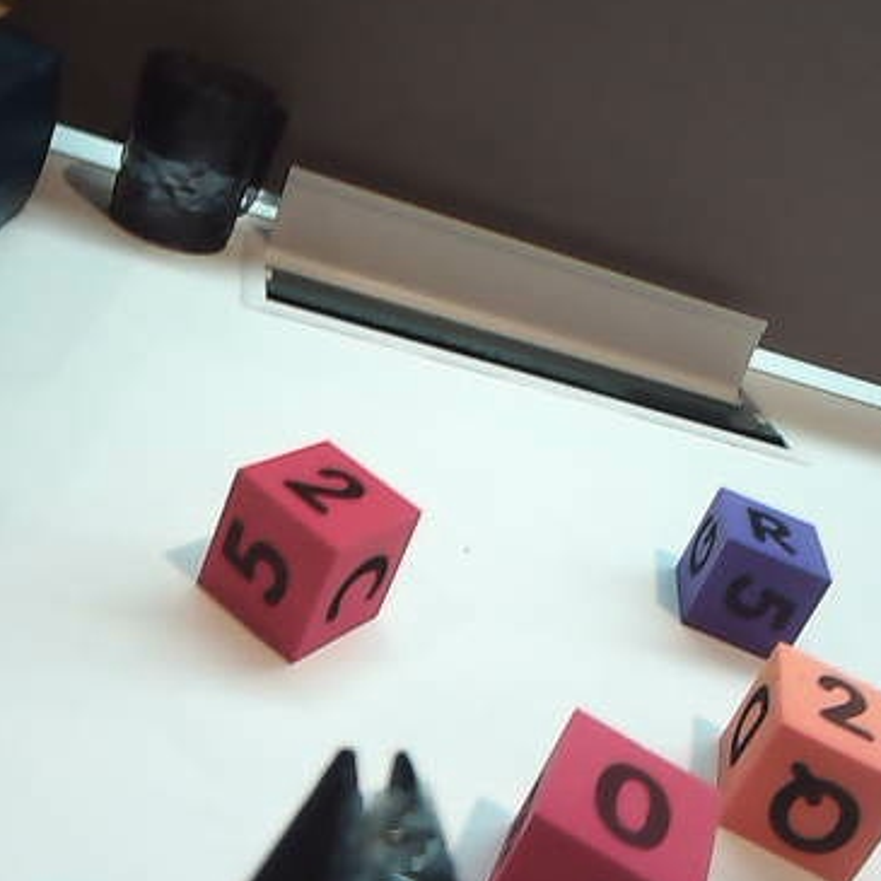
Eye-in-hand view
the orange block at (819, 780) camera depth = 38 cm
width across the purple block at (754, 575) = 6 cm
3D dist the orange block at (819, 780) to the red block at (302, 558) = 19 cm
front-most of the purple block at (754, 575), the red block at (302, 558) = the red block
